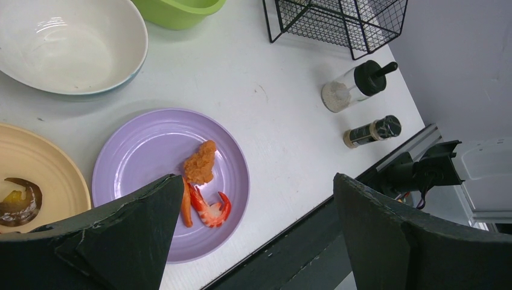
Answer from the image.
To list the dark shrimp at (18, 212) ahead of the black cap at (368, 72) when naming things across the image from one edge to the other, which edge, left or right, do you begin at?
left
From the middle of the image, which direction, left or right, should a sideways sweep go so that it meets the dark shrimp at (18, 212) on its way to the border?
left
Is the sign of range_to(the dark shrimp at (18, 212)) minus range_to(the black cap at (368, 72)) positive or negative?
negative
